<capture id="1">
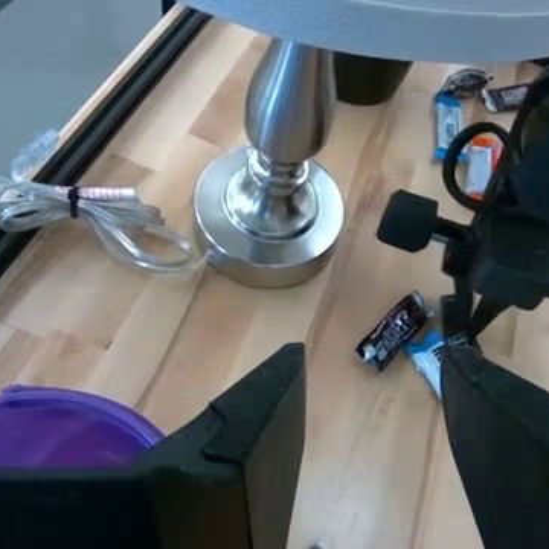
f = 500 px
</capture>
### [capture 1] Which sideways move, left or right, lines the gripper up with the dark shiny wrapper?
Right

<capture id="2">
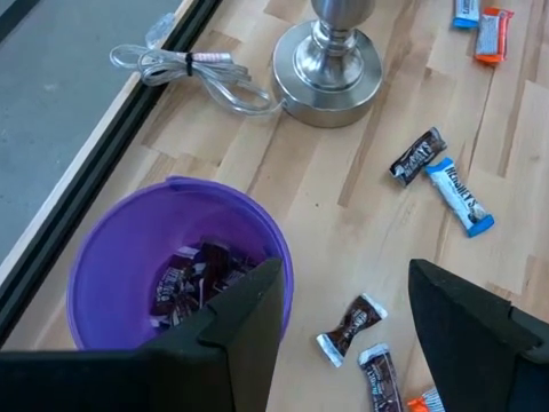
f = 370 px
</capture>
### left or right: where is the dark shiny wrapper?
Right

